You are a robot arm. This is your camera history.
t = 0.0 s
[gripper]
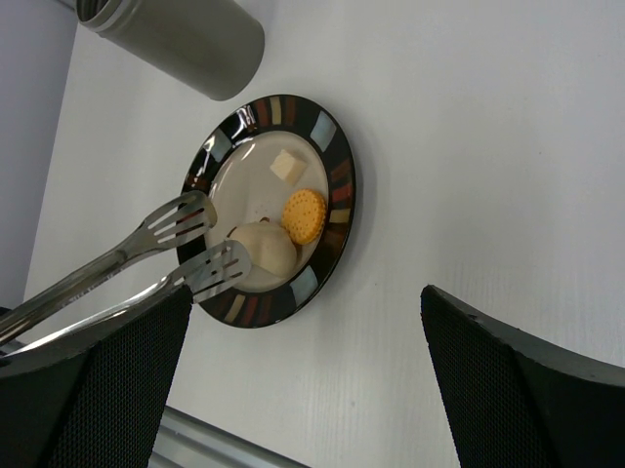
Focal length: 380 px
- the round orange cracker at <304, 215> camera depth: 32.9 centimeters
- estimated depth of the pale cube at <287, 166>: 34.9 centimeters
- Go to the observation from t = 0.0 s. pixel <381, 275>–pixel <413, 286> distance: 2.8 centimeters
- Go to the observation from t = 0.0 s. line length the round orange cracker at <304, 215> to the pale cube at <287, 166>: 5.2 centimeters
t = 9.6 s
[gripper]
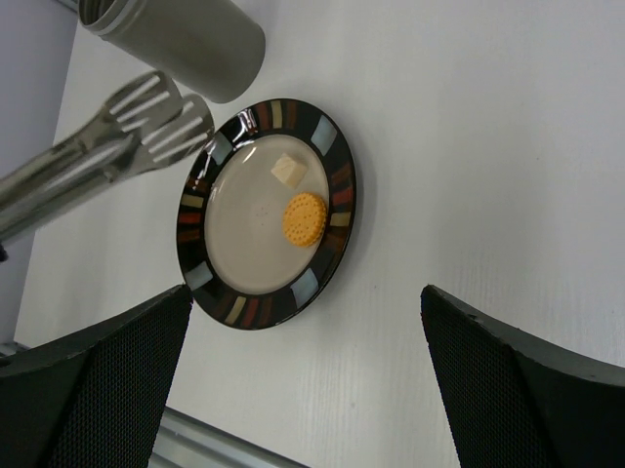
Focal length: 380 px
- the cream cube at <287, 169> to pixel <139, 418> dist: 27.4 centimeters
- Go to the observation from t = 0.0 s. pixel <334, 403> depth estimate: 30.8 centimeters
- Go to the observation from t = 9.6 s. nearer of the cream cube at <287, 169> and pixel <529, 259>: pixel <529, 259>
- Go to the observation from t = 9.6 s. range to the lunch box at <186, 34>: 36.4 centimeters
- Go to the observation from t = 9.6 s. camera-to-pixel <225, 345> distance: 39.0 centimeters
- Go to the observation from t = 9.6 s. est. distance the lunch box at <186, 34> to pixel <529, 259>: 35.6 centimeters
